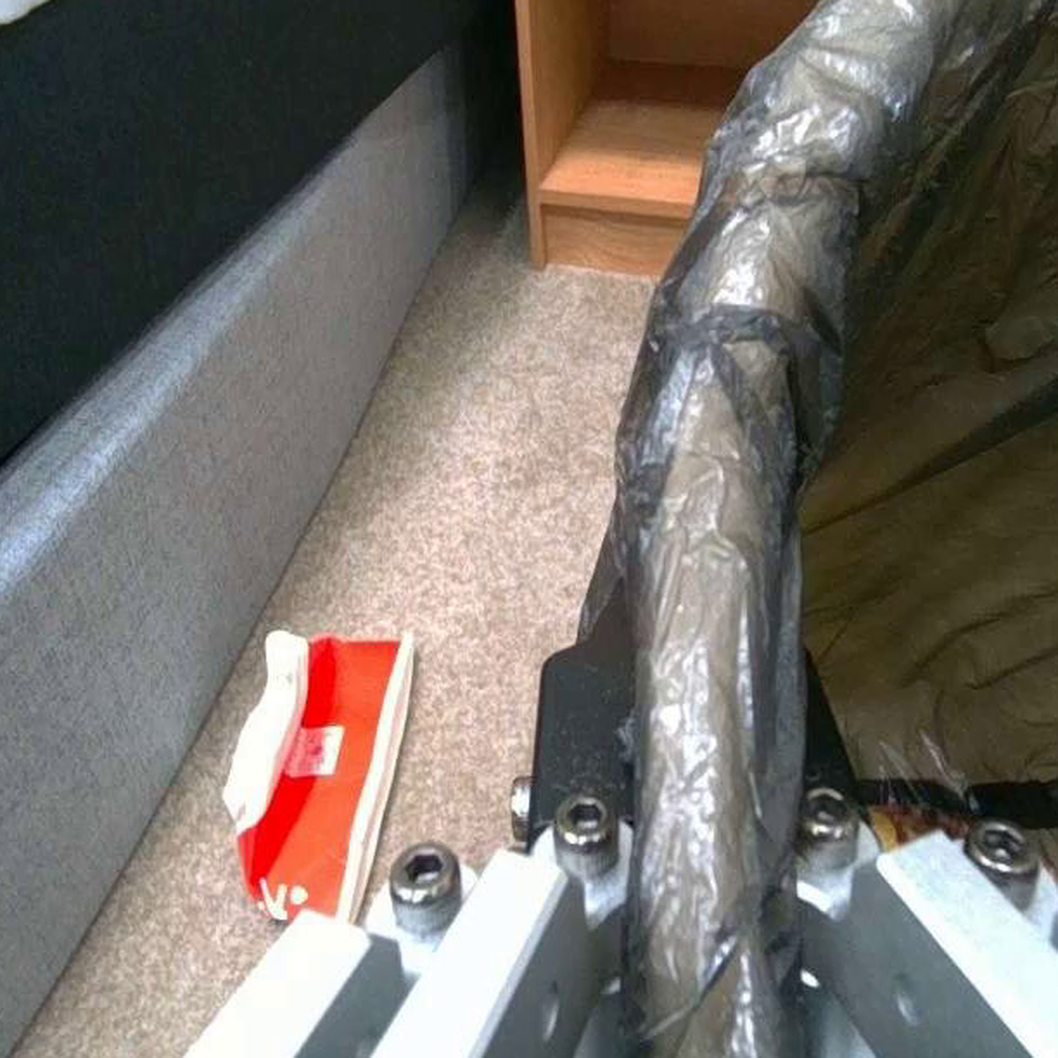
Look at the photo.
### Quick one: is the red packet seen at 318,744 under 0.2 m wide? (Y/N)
Y

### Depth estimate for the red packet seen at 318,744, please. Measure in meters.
0.552 m

